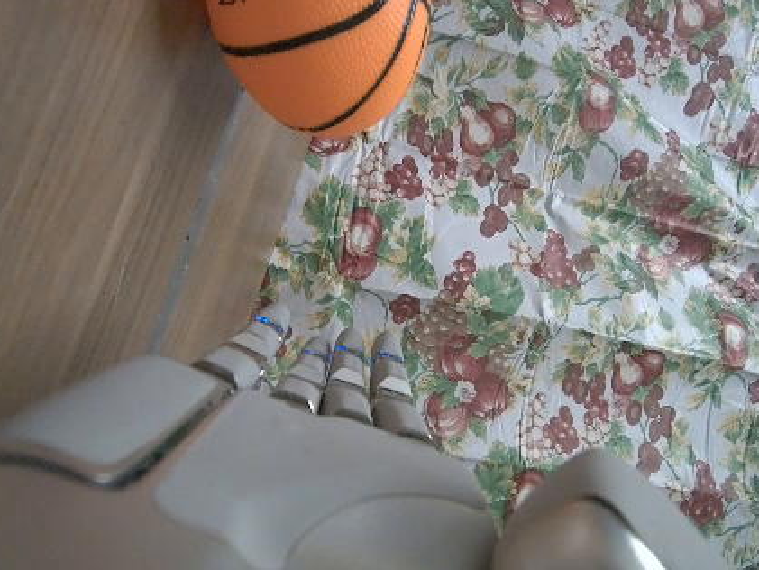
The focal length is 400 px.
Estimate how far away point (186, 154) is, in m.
0.229
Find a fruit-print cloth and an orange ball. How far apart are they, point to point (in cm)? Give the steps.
Fruit-print cloth: at (566, 222), depth ≈ 62.1 cm
Orange ball: at (321, 42), depth ≈ 17.3 cm
Difference across the image ≈ 28.1 cm
Depth difference = 62.1 − 17.3 = 44.8 cm
Total distance = √(difference across the image² + depth difference²) = √(28.1² + 44.8²) = 52.9 cm
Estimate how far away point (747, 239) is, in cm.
64.2
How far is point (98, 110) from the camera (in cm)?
15.5
